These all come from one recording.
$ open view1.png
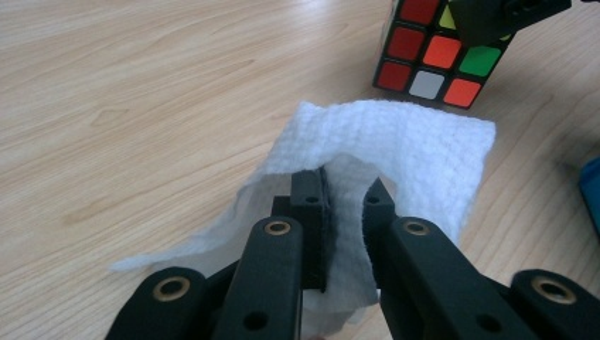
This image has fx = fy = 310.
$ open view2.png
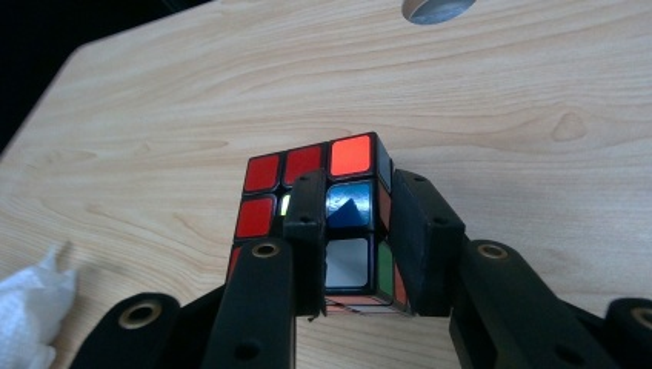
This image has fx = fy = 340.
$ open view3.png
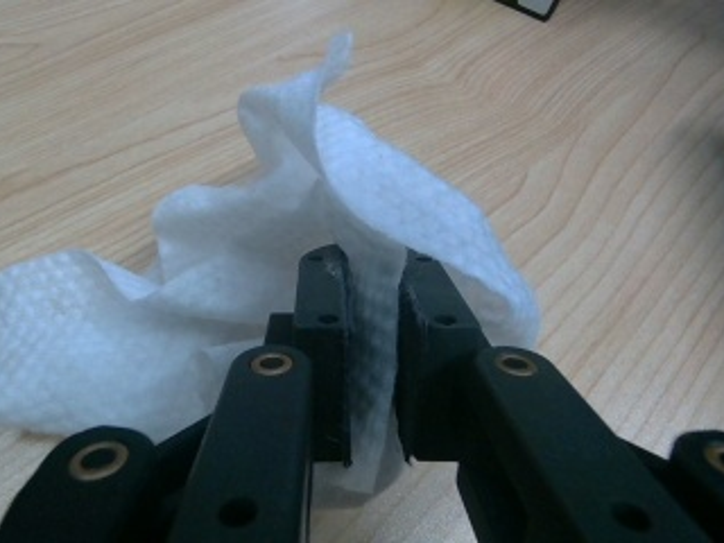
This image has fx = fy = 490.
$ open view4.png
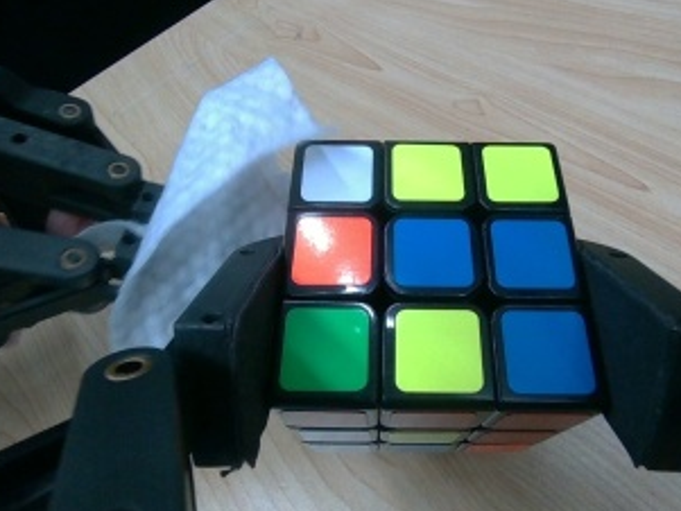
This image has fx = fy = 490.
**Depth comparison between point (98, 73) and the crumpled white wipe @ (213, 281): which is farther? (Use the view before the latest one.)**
point (98, 73)

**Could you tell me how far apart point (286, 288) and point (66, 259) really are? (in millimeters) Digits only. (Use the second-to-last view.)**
56

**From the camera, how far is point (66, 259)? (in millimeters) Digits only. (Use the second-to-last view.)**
115

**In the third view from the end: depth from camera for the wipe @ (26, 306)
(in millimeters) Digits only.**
203

